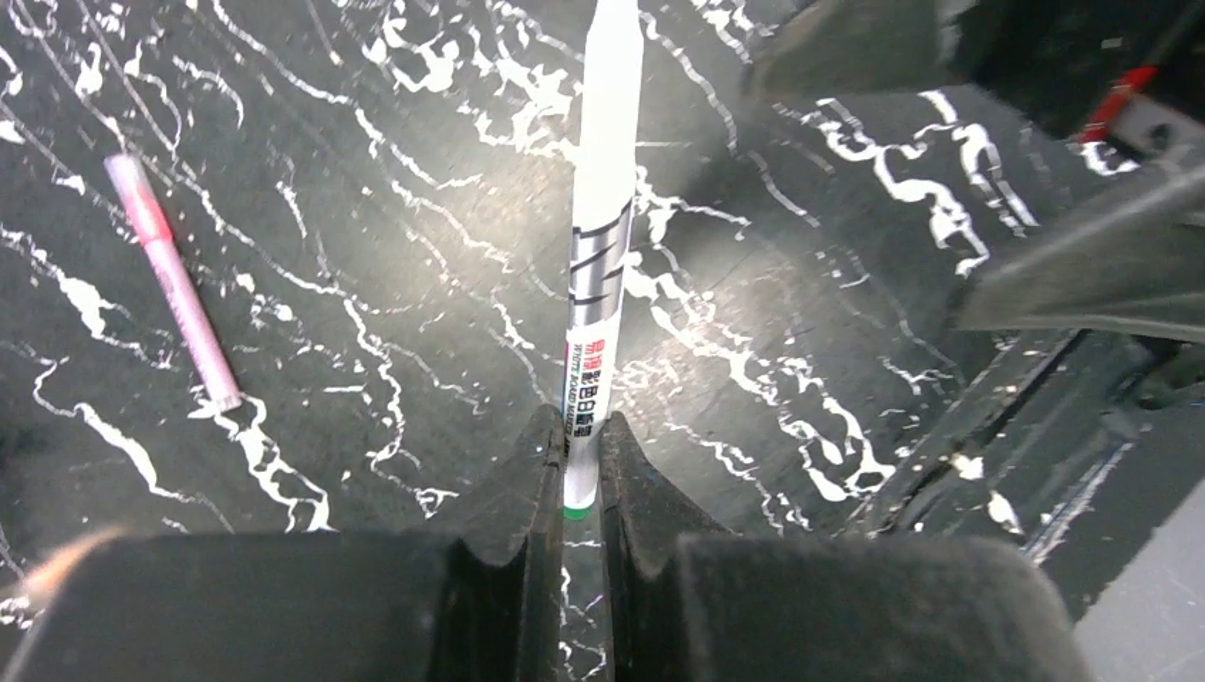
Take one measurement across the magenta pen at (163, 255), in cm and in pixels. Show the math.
True span ~ 12.1 cm
Endpoints: (117, 153), (233, 408)
Span in pixels = sqrt((233 - 117)**2 + (408 - 153)**2) = 280 px
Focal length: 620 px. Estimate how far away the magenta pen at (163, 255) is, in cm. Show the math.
Distance = focal length * true span / span in pixels = 620 * 12.1 / 280 = 26.8 cm
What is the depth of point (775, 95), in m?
0.166
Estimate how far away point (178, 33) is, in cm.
27.5
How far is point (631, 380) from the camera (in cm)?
31.3
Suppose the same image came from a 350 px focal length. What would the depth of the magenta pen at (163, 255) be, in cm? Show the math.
Distance = focal length * true span / span in pixels = 350 * 12.1 / 280 = 15.1 cm
